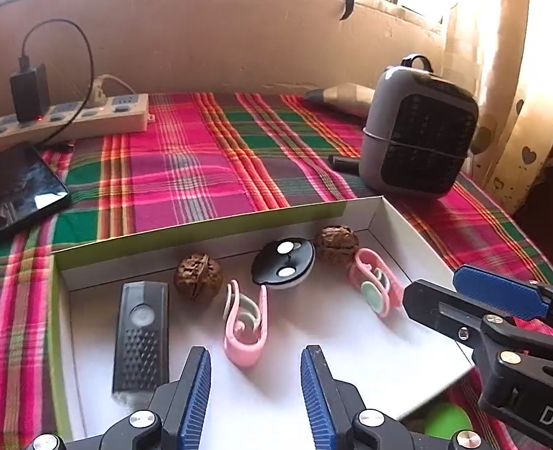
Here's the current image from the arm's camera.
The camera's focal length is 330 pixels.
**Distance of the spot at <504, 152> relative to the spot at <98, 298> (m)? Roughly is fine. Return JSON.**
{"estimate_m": 0.98}

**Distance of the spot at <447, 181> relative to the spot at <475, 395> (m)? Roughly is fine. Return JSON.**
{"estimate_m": 0.22}

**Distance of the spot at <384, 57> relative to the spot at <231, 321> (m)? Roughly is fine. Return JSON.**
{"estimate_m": 0.62}

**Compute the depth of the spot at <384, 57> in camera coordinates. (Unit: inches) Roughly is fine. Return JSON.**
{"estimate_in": 23}

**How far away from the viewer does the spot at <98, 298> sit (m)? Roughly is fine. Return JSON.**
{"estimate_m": 0.18}

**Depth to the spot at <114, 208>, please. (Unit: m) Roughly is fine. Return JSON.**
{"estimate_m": 0.25}

